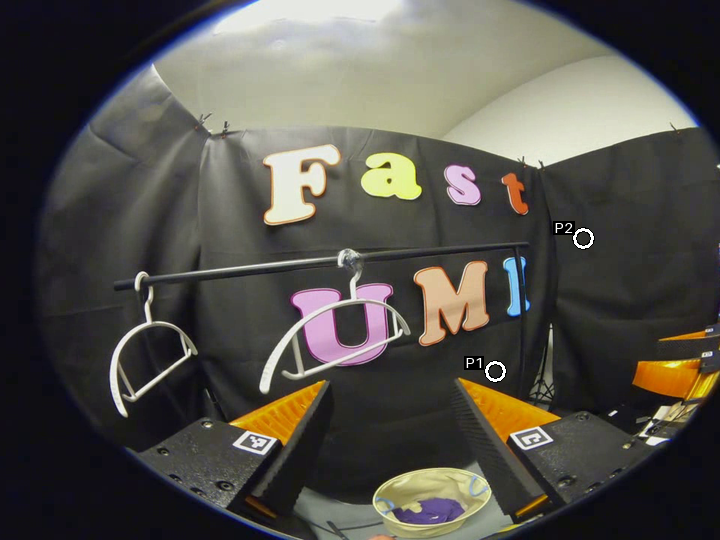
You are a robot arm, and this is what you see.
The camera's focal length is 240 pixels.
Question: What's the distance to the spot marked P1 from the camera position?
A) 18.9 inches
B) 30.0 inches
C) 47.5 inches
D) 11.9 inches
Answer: B) 30.0 inches

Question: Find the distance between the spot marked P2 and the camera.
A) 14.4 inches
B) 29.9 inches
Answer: B) 29.9 inches

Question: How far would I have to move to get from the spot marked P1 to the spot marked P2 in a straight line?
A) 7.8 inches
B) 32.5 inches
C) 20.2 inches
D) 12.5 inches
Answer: B) 32.5 inches

